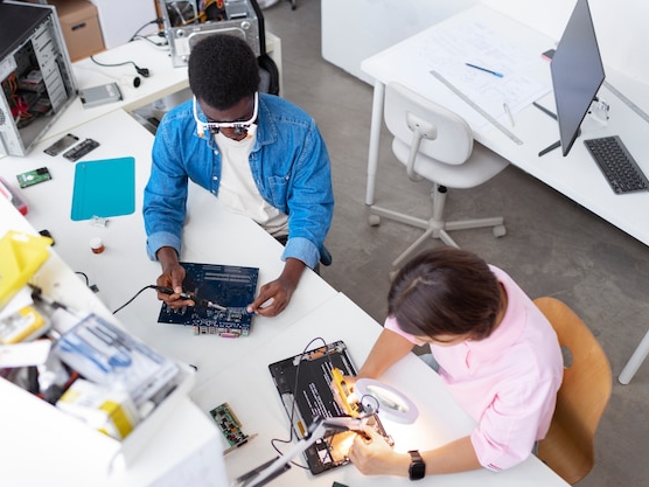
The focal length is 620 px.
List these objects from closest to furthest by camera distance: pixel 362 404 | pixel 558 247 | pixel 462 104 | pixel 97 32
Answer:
pixel 362 404, pixel 462 104, pixel 558 247, pixel 97 32

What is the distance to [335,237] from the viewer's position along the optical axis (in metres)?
2.95

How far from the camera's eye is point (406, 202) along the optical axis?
3.12 metres

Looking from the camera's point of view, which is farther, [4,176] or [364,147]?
[364,147]

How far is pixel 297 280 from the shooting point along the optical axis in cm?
171

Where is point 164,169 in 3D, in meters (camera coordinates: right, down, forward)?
(-0.47, -0.21, 1.81)

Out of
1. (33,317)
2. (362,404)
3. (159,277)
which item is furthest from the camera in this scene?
(159,277)

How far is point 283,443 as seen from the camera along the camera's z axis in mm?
1405

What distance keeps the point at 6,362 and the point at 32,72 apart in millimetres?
1569

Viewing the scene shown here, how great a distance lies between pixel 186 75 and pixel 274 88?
0.39m

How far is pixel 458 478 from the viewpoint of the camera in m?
1.37

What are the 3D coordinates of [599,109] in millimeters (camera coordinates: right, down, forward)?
(1036, -506, 2344)

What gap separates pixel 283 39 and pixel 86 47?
1249 millimetres

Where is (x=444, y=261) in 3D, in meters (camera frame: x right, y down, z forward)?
(0.23, 0.03, 1.21)

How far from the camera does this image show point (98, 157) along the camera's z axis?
210cm

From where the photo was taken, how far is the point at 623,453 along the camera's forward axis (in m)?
2.24

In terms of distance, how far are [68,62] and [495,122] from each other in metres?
1.60

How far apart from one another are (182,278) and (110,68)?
1234mm

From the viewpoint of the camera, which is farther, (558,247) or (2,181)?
(558,247)

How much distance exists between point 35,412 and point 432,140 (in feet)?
5.98

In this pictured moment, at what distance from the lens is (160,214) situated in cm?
179

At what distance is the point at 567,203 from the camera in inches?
123

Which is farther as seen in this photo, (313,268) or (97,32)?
(97,32)
